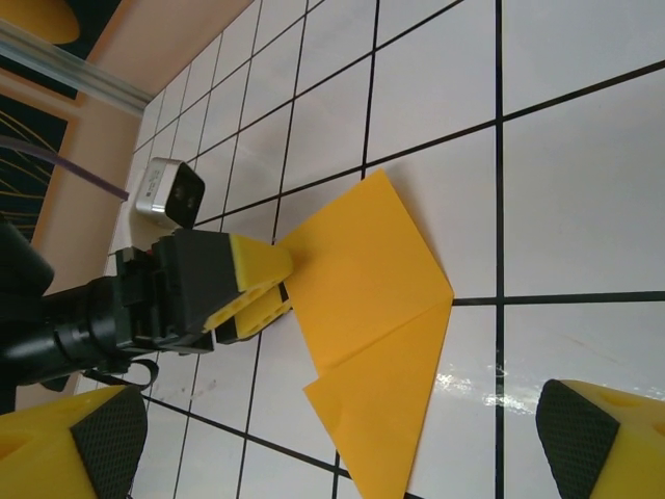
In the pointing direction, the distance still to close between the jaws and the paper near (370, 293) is fourteen centimetres.
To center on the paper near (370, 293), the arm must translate right.
